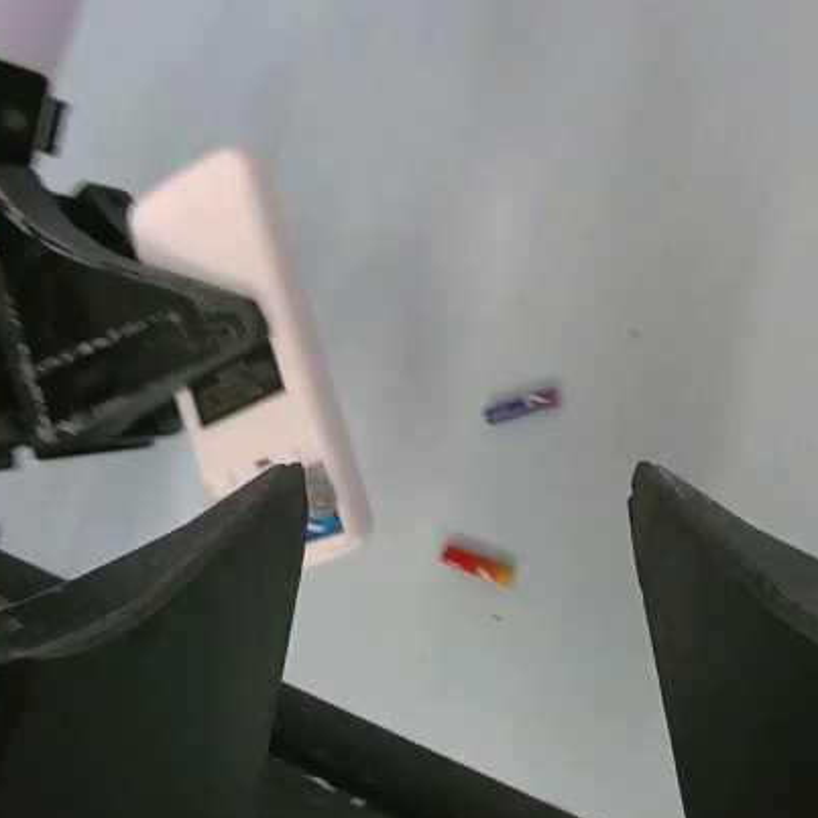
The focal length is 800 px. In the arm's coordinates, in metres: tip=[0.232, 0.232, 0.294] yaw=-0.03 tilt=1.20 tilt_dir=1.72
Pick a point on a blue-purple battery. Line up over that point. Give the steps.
Blue-purple battery: at (511, 407)
Where the gripper would land: (719, 561)
Error right in the picture ≈ -0.104 m
Error up in the picture ≈ 0.087 m
Picture right, in the arm's axes = (cos(yaw), sin(yaw)) = (cos(-0.03), sin(-0.03)) = (1.000, -0.030)
Picture up, in the arm's axes = (-sin(yaw), cos(yaw)) = (0.030, 1.000)
Move = error right × picture right + error up × picture up = -0.104 × (1.000, -0.030) + 0.087 × (0.030, 1.000) = (-0.101, 0.090) m
Goal = tip + move = (0.232, 0.232) + (-0.101, 0.090) = (0.131, 0.322) m
Length of the move = √((-0.101)² + 0.090²) = 0.135 m
Already lined up (within 0.02 m)? 0.135 ≥ 0.02, so no
